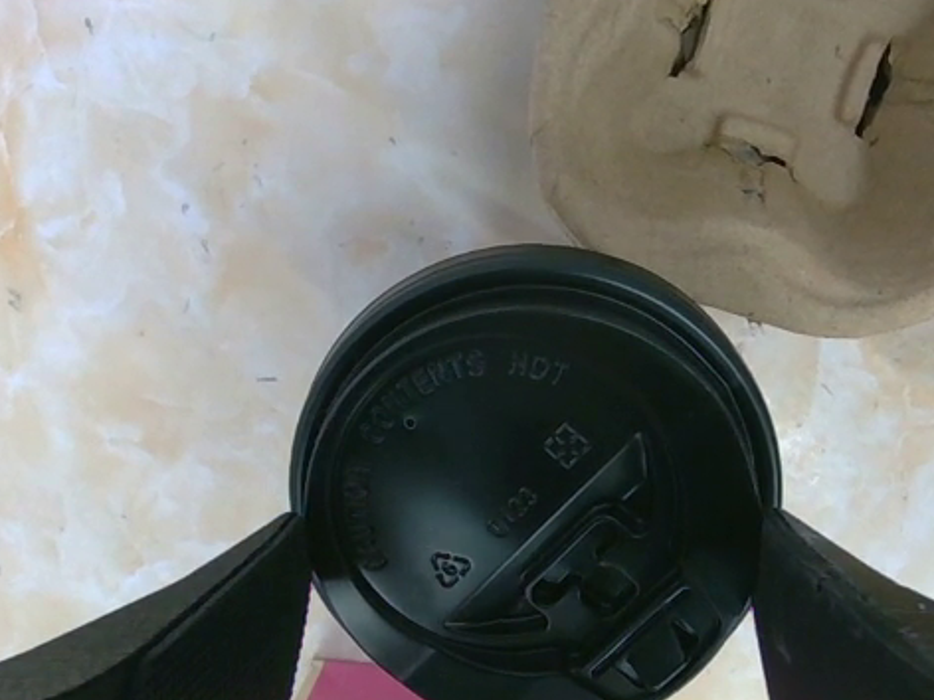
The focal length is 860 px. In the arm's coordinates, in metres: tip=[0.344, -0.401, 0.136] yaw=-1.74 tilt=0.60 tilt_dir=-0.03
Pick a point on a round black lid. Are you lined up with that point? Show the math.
Round black lid: at (539, 465)
Where the gripper would land if lowered vertically: (532, 532)
Gap right in the picture ≈ 0.001 m
Gap up in the picture ≈ 0.013 m
Picture right, in the arm's axes = (cos(yaw), sin(yaw)) = (cos(-1.74), sin(-1.74)) = (-0.168, -0.986)
Picture up, in the arm's axes = (-sin(yaw), cos(yaw)) = (0.986, -0.168)
Move = gap right × picture right + gap up × picture up = 0.001 × (-0.168, -0.986) + 0.013 × (0.986, -0.168) = (0.013, -0.003) m
Target = tip + move = (0.344, -0.401) + (0.013, -0.003) = (0.357, -0.404) m
Distance to move = √(0.013² + (-0.003)²) = 0.013 m
Lined up (within 0.02 m)? 0.013 < 0.02, so yes
